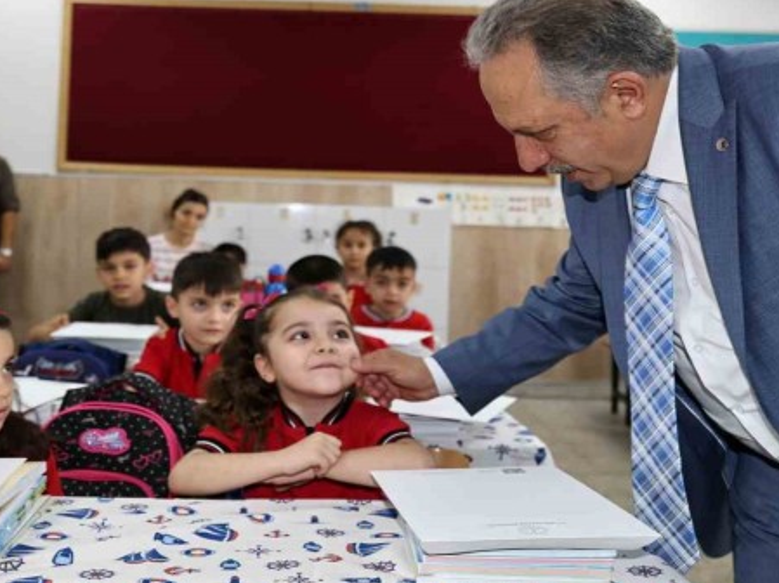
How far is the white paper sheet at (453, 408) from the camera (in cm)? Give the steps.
Endpoints: (390, 406), (513, 403)
True span ≈ 27.9 cm
Span in the image = √((513 − 390)² + (406 − 403)²) = 123 px
Focal length ≈ 1110 px
Distance = focal length × true span ÷ span in the image = 1110 × 27.9 ÷ 123 = 251.8 cm
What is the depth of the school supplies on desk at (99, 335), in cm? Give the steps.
Endpoints: (51, 333), (149, 338)
True span ≈ 30.8 cm
Span in the image = √((149 − 51)² + (338 − 333)²) = 98 px
Distance = focal length × true span ÷ span in the image = 1110 × 30.8 ÷ 98 = 348.9 cm
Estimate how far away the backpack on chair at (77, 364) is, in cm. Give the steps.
Endpoints: (17, 355), (126, 365)
True span ≈ 29.7 cm
Span in the image = √((126 − 17)² + (365 − 355)²) = 109 px
Distance = focal length × true span ÷ span in the image = 1110 × 29.7 ÷ 109 = 302.4 cm
